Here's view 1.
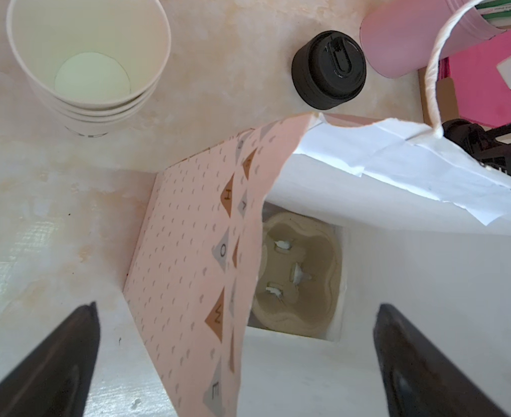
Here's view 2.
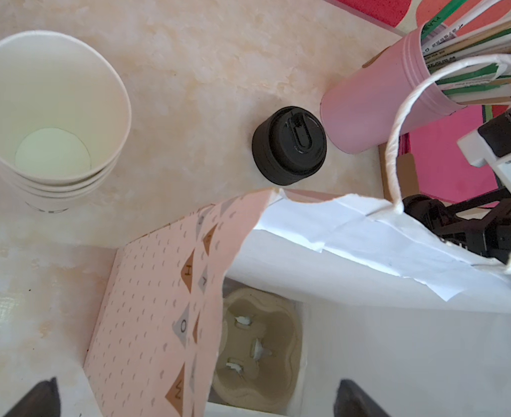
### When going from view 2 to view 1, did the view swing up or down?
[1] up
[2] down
2

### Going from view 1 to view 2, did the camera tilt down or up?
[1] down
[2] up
2

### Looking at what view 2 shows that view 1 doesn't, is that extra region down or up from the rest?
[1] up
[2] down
1

